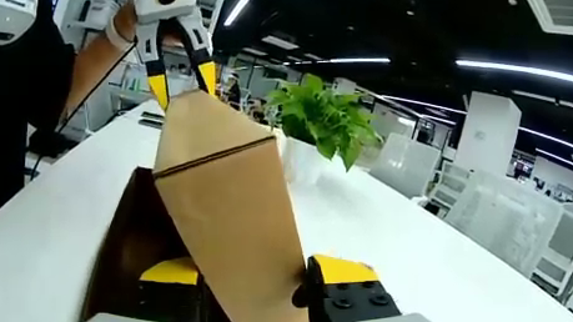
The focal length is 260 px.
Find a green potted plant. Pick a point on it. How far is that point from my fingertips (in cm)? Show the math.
Where the fingertips would meet: pixel (270, 247), depth ≈ 12.8 cm
Green potted plant: pixel (321, 119), depth ≈ 72.4 cm
Forward = object depth - fingertip depth = 72.4 - 12.8 = 59.6 cm
Right of the fingertips ≈ 19.4 cm
Down from the fingertips ≈ -11.3 cm
Distance = √(forward² + right² + down²) = √(59.6² + 19.4² + (-11.3)²) = 63.7 cm
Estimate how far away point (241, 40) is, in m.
4.924
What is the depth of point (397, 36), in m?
3.515
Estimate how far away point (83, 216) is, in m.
0.330
